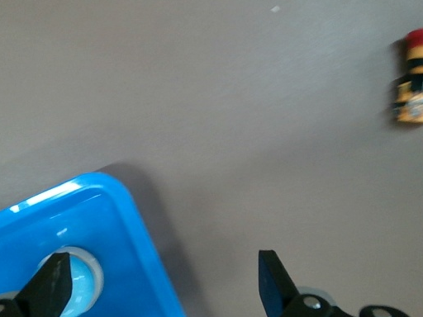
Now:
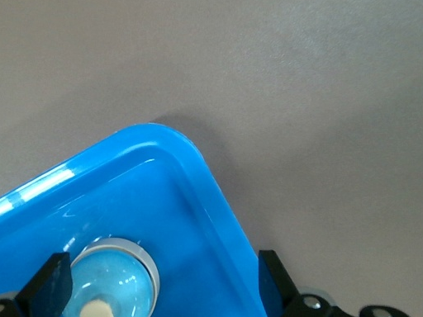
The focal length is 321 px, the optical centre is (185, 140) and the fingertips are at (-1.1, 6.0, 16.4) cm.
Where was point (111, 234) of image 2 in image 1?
[70, 243]
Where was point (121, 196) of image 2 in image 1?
[80, 218]
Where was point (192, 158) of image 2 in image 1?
[126, 199]
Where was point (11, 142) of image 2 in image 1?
[7, 172]
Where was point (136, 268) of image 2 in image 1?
[86, 270]
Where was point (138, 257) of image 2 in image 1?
[88, 262]
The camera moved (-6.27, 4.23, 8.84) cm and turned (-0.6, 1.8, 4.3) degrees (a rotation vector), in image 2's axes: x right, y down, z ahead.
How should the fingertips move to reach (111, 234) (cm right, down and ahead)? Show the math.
In image 1: (70, 243)
Lens distortion: small
With the camera's turn undone = (70, 243) rotated by (0.6, -1.8, -4.3) degrees = (67, 249)
Parallax in x = 67 - 111 = -44 px
Pixels from centre = 67 - 185 = -118 px
Depth = (focal length * move right - pixels from centre * move ahead) / parallax = (321 * (-6.27) - (-118) * 8.84) / (-44) = (-2012.67 - (-1043.12)) / (-44) = -969.55 / (-44) = 22.0 cm
Right of the camera = (x - centre x) * depth / focal length = (111 - 185) * 22.0 / 321 = -5.1 cm
Down from the camera = (y - centre y) * depth / focal length = (234 - 140) * 22.0 / 321 = 6.4 cm
Offset = (right, down, depth) - fingertips = (-5.1, 6.4, 22.0) - (-1.1, 6.0, 16.4) = (-4.0, 0.4, 5.6) cm
Between the fingers? no
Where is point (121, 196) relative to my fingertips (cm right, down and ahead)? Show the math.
In image 1: (80, 218)
Lens distortion: small
With the camera's turn undone = (80, 218) rotated by (0.6, -1.8, -4.3) degrees = (75, 223)
Parallax in x = 75 - 121 = -46 px
Pixels from centre = 75 - 185 = -110 px
Depth = (focal length * move right - pixels from centre * move ahead) / parallax = (321 * (-6.27) - (-110) * 8.84) / (-46) = (-2012.67 - (-972.4)) / (-46) = -1040.27 / (-46) = 22.6 cm
Right of the camera = (x - centre x) * depth / focal length = (121 - 185) * 22.6 / 321 = -4.5 cm
Down from the camera = (y - centre y) * depth / focal length = (196 - 140) * 22.6 / 321 = 3.9 cm
Offset = (right, down, depth) - fingertips = (-4.5, 3.9, 22.6) - (-1.1, 6.0, 16.4) = (-3.4, -2.1, 6.2) cm
Between the fingers? no
